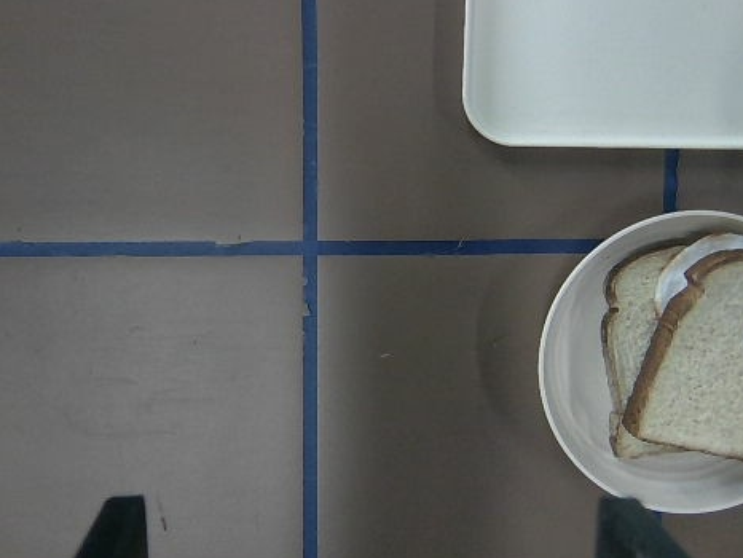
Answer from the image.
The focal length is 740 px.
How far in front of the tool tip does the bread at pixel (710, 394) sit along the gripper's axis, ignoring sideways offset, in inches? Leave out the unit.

12.0

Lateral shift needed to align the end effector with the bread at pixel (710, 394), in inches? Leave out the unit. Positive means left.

-9.5

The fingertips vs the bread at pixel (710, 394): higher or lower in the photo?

lower

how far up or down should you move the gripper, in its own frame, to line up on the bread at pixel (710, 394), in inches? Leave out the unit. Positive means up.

-2.7

